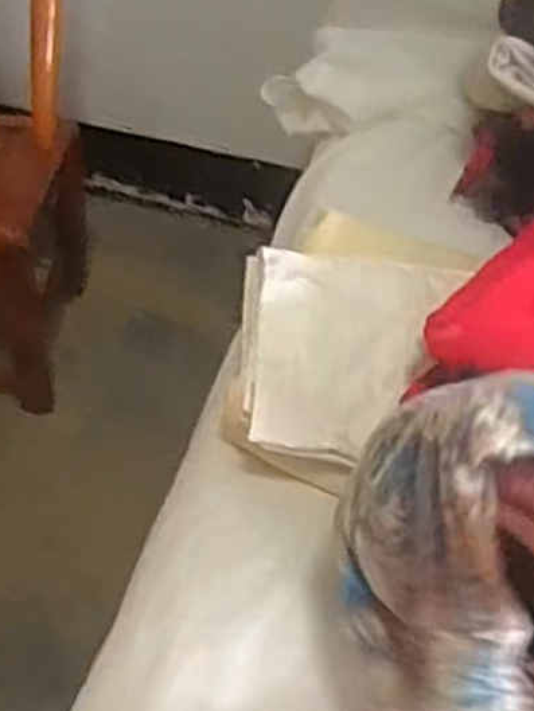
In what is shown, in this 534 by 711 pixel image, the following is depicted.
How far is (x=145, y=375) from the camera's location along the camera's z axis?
1576mm

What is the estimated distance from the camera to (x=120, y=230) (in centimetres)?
180.3

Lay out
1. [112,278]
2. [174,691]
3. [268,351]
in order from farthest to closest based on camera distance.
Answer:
[112,278]
[268,351]
[174,691]

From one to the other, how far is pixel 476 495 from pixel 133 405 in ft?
4.01

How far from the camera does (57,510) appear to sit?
1.50 m

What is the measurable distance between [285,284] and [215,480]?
0.17m

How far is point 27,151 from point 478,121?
62.5 centimetres

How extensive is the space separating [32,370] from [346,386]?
0.84 metres

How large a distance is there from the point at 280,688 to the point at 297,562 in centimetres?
10.3

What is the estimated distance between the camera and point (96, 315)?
5.251 feet

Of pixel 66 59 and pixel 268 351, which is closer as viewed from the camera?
pixel 268 351

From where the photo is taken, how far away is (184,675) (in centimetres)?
63.2

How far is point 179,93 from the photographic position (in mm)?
1741

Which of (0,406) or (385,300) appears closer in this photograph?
(385,300)

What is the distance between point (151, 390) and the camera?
5.146ft

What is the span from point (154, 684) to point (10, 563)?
0.89 meters

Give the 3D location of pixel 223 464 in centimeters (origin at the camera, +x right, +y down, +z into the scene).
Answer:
(-3.7, 9.1, 79.1)

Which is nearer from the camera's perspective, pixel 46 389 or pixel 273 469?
pixel 273 469

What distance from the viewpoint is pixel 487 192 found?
1.00m

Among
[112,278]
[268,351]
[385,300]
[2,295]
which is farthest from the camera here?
[112,278]

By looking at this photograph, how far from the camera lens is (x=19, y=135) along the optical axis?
134.4 centimetres

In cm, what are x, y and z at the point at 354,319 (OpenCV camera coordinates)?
(7.0, -3.0, 79.5)

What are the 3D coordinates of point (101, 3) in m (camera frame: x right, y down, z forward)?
(-0.288, -0.612, 1.629)
